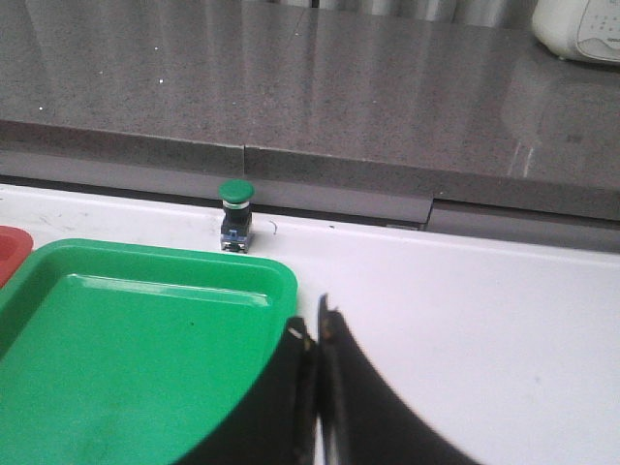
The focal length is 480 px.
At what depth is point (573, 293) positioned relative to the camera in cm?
52.2

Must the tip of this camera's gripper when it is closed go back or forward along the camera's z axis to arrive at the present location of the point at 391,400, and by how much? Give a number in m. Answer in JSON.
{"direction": "back", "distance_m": 0.040}

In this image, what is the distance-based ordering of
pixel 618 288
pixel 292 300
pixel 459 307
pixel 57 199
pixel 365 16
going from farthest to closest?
1. pixel 365 16
2. pixel 57 199
3. pixel 618 288
4. pixel 459 307
5. pixel 292 300

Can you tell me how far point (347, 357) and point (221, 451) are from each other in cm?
3.3

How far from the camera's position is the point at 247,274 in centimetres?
47.8

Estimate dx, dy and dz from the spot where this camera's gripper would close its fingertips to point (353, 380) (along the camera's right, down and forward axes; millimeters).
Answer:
(5, -5, -34)

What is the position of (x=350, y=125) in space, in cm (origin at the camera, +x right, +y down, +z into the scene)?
(5.5, -12.1, 60.1)

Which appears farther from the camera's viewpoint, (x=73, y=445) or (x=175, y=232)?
(x=175, y=232)

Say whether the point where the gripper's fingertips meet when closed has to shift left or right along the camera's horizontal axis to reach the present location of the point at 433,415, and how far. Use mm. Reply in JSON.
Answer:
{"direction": "right", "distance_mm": 101}

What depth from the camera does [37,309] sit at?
0.447 meters

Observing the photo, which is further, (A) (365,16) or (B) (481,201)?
(A) (365,16)

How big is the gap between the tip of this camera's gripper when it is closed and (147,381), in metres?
0.328

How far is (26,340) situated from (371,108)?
480 millimetres

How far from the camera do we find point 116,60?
2.331 ft

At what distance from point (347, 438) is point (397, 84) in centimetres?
71.2

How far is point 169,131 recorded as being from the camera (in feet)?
1.814

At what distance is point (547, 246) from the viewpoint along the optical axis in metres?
0.587

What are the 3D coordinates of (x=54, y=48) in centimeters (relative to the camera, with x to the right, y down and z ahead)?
(-38.0, -26.0, 72.6)

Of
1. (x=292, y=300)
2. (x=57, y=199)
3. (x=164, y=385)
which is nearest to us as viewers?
(x=164, y=385)

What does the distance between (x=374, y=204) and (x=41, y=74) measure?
0.479 metres

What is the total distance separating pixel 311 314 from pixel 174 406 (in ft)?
0.497

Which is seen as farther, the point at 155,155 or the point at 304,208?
the point at 304,208

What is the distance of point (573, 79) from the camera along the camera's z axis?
79.9 cm

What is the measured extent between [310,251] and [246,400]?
0.469 m

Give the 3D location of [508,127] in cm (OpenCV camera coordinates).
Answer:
(26.5, -12.4, 63.3)

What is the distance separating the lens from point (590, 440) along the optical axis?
1.272 ft

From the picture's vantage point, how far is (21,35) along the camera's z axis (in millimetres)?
759
